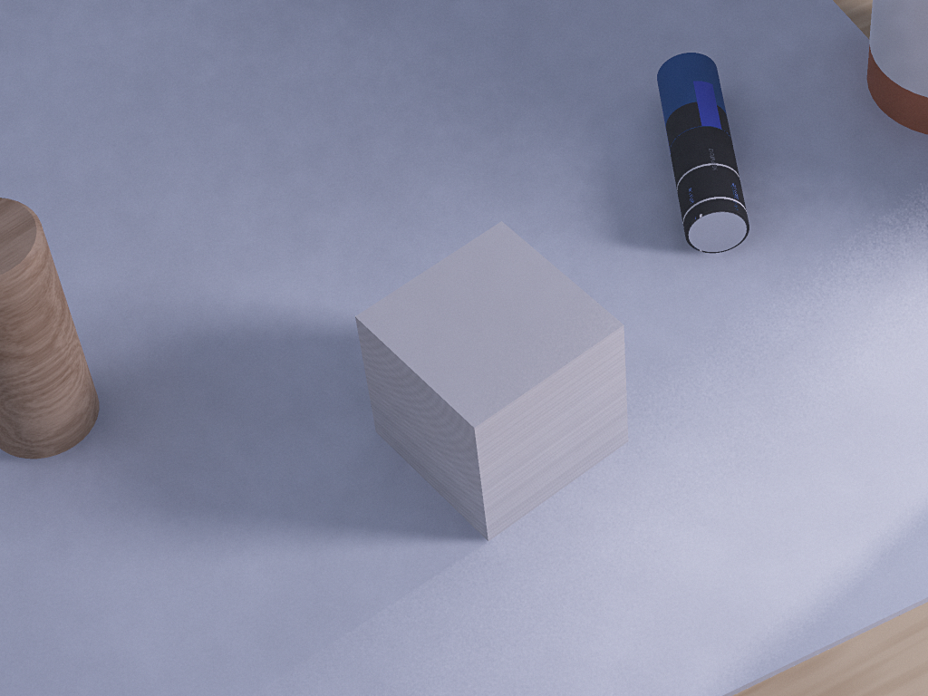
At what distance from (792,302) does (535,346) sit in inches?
3.93

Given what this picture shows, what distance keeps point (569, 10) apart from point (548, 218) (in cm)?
9.0

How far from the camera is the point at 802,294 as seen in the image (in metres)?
0.63

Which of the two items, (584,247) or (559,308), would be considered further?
(584,247)

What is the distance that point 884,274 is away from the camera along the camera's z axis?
636 millimetres

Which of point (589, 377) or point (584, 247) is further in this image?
point (584, 247)

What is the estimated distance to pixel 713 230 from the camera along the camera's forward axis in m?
0.64

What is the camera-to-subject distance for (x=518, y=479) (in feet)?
1.90

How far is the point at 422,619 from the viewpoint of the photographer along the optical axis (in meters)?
0.57

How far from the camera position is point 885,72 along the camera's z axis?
26.15 inches

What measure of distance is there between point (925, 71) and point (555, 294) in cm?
14.8

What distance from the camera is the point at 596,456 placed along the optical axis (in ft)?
1.97

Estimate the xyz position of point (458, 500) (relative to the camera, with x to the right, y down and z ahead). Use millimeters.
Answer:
(-2, 40, 590)

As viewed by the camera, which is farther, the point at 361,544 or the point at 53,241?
the point at 53,241

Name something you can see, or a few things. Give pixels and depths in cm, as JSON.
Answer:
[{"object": "battery", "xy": [702, 153], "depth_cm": 64.6}]

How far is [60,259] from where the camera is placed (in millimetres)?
664

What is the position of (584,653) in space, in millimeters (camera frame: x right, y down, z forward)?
(30, 76, 564)

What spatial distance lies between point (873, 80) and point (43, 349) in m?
0.26
